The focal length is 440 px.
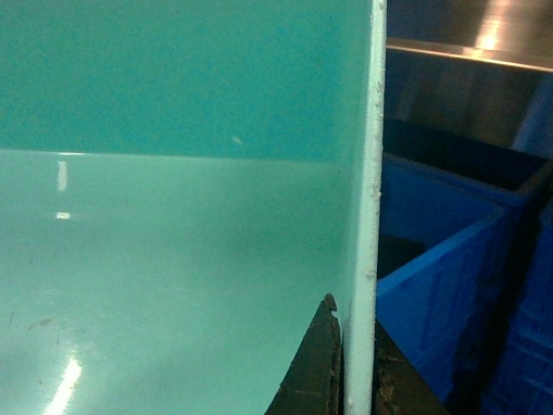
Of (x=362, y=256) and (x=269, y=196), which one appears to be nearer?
(x=362, y=256)

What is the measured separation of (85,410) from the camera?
0.536 ft

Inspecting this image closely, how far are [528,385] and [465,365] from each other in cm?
10.5

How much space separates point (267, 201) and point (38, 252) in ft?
0.350

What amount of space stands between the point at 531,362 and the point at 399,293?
0.273 meters

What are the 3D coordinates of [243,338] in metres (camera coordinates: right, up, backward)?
(-0.013, -0.051, -0.168)

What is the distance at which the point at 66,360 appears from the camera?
0.174 m

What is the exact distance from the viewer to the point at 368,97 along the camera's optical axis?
94 millimetres

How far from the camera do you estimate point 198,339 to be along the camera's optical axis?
0.560 ft

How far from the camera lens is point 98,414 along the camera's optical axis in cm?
16.2

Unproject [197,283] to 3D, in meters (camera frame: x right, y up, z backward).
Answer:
(-0.033, -0.031, -0.182)

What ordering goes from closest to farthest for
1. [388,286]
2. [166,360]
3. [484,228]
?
1. [166,360]
2. [388,286]
3. [484,228]

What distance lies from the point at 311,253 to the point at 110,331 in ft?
0.284

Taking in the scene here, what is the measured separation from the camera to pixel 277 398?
6.8cm

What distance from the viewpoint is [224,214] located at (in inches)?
7.67

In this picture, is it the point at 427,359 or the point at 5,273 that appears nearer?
the point at 5,273

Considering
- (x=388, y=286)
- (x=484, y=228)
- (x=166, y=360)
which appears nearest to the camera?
(x=166, y=360)

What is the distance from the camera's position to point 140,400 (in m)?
0.162

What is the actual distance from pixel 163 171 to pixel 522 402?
63.4 centimetres

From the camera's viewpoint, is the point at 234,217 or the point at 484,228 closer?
the point at 234,217

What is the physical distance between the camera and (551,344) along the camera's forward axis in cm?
54.7

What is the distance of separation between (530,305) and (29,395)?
22.69 inches

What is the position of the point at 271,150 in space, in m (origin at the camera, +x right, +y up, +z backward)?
(-0.003, 0.026, -0.199)
